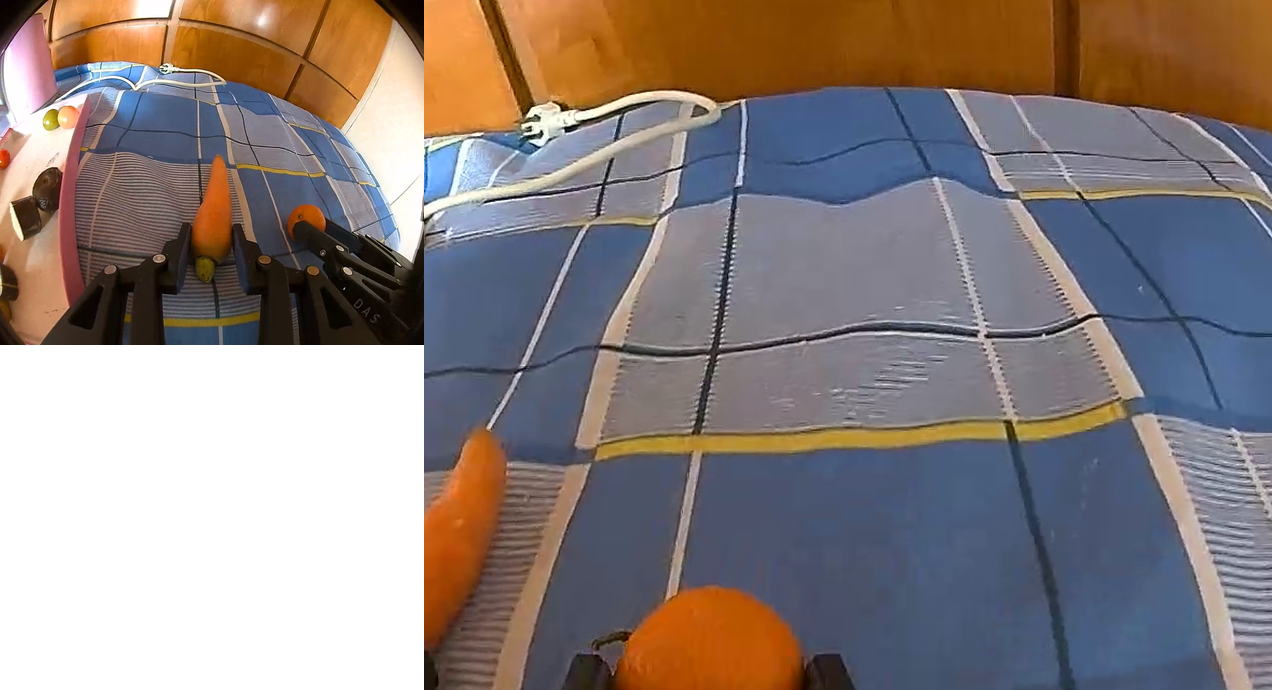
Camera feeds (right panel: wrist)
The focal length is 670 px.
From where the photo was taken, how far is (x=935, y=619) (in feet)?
0.47

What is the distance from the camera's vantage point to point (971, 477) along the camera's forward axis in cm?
17.9

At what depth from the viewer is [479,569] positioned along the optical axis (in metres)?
0.15

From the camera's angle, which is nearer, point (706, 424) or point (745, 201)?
point (706, 424)

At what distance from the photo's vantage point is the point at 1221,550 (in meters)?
0.15

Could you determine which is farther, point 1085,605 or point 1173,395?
point 1173,395

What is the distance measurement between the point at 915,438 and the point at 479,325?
0.19 meters

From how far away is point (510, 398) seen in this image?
221 millimetres

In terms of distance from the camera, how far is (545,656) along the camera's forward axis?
0.444 ft

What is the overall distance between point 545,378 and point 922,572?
0.508ft

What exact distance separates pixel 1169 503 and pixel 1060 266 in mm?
121

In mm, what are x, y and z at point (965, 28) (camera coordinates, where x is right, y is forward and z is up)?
(92, 429, 225)

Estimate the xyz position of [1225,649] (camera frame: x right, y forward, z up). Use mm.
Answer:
(93, 127, -63)

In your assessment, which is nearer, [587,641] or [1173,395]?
[587,641]

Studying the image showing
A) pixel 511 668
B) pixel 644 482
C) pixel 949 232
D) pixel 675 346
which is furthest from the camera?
pixel 949 232

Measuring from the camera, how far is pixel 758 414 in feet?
0.67

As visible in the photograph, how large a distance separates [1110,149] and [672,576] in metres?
0.34

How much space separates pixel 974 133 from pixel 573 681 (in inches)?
13.70

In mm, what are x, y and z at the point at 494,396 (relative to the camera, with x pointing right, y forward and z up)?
(-131, 222, -15)

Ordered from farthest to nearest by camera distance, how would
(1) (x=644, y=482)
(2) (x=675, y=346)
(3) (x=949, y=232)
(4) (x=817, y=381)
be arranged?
(3) (x=949, y=232) → (2) (x=675, y=346) → (4) (x=817, y=381) → (1) (x=644, y=482)

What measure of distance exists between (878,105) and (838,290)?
0.605 ft

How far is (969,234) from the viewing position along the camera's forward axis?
0.921ft

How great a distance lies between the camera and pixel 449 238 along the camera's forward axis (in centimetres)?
31.7
